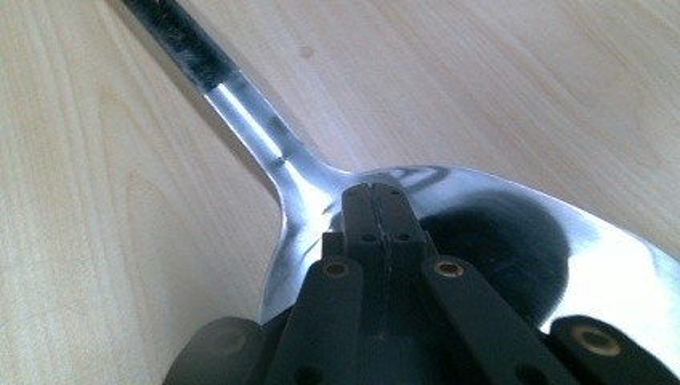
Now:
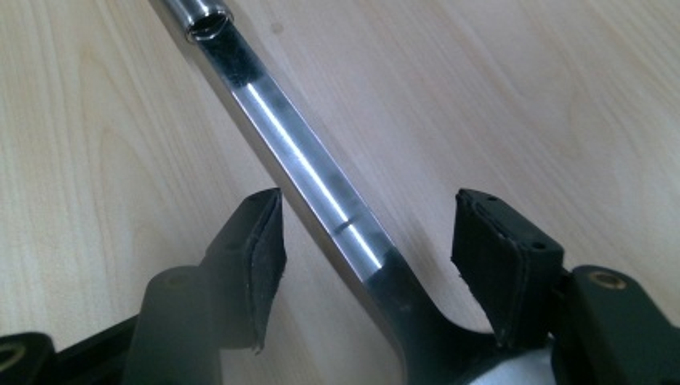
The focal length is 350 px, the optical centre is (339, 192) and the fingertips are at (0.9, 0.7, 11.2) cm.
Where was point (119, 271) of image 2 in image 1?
[157, 337]
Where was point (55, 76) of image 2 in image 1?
[74, 121]
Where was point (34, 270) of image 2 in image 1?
[60, 342]
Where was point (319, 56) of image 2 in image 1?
[356, 78]
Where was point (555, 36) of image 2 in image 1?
[605, 37]
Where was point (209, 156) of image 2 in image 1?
[247, 196]
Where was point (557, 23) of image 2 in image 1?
[604, 24]
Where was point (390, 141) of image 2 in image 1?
[445, 164]
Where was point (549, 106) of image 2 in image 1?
[613, 112]
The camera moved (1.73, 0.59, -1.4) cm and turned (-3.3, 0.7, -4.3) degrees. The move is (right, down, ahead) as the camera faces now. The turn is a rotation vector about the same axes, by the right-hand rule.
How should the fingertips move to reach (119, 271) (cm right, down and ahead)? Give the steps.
In image 1: (157, 337)
Lens distortion: small
Corrected for the turn = (157, 337) rotated by (3.3, -0.7, 4.3) degrees = (146, 301)
Disparity in y = 301 − 271 = 30 px
Pixels from centre = 301 − 192 = 109 px
Depth = (focal length × move down − pixels from centre × move ahead) ÷ disparity = (350 × 0.59 − 109 × (-1.4)) ÷ 30 = (206.5 − (-152.6)) ÷ 30 = 359.1 ÷ 30 = 12.0 cm
Right of the camera = (x − centre x) × depth ÷ focal length = (119 − 339) × 12.0 ÷ 350 = -7.5 cm
Down from the camera = (y − centre y) × depth ÷ focal length = (271 − 192) × 12.0 ÷ 350 = 2.7 cm
Offset = (right, down, depth) − fingertips = (-7.5, 2.7, 12.0) − (0.9, 0.7, 11.2) = (-8.4, 2.0, 0.8) cm
Between the fingers? no
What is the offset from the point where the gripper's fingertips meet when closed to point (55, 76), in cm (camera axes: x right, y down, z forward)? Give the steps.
In image 1: (74, 121)
Lens distortion: small
Corrected for the turn = (74, 121) rotated by (3.3, -0.7, 4.3) degrees = (70, 79)
Disparity in x = 70 − 55 = 15 px
Pixels from centre = 70 − 339 = -269 px
Depth = (focal length × move right − pixels from centre × move ahead) ÷ disparity = (350 × 1.73 − (-269) × (-1.4)) ÷ 15 = (605.5 − 376.6) ÷ 15 = 228.9 ÷ 15 = 15.3 cm
Right of the camera ≈ -12.6 cm
Down from the camera ≈ -5.1 cm
Offset = (right, down, depth) − fingertips = (-12.6, -5.1, 15.3) − (0.9, 0.7, 11.2) = (-13.5, -5.8, 4.1) cm
Between the fingers? no
